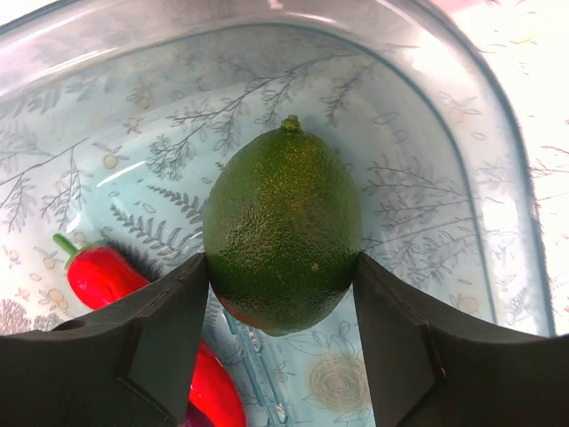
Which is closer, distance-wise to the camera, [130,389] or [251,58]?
[130,389]

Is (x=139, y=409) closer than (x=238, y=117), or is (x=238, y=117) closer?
(x=139, y=409)

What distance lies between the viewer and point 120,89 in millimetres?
180

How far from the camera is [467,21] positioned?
144mm

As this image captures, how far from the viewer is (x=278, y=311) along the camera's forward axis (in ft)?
0.415

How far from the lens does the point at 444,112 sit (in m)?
0.156

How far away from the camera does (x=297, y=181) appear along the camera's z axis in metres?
0.121

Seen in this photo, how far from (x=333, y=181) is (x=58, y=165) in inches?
6.58

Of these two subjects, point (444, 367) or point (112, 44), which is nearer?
point (444, 367)

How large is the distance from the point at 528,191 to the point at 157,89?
18.6 centimetres

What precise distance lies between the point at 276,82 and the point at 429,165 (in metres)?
0.082

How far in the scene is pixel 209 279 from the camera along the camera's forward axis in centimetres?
14.0

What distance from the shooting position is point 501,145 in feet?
0.513

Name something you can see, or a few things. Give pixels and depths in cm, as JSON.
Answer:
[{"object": "green lime", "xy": [283, 231], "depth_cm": 11.9}]

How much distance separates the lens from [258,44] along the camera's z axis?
0.530 feet

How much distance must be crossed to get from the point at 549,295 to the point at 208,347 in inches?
7.19

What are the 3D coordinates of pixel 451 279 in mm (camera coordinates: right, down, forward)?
(86, 32, 180)

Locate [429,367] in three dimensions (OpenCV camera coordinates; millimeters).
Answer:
(29, 30, 70)
